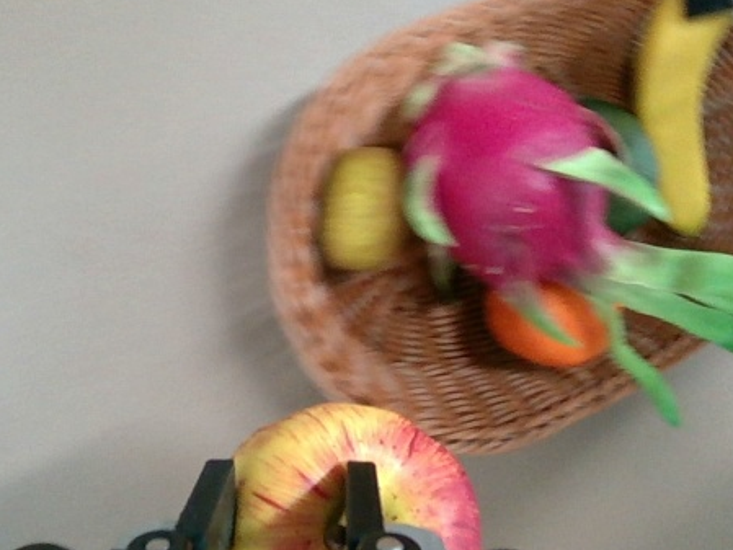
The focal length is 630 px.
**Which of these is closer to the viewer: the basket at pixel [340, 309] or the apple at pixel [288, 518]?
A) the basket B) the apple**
B)

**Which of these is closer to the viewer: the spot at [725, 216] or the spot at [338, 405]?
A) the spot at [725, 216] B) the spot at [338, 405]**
B)

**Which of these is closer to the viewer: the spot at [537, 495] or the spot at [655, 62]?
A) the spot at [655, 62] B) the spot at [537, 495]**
A)

